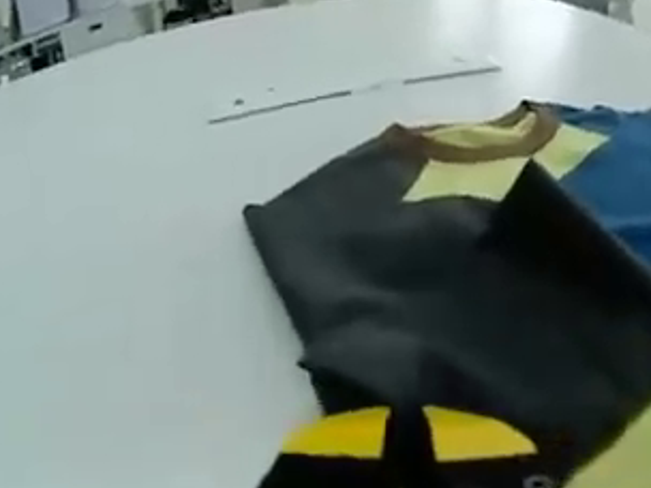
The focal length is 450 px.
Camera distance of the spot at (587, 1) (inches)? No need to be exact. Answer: 80 inches
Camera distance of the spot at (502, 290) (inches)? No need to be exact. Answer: 7 inches
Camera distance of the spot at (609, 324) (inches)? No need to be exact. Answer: 6 inches
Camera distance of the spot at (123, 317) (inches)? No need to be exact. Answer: 8 inches
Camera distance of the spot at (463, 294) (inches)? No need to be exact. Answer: 7 inches
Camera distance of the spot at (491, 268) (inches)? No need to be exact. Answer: 7 inches
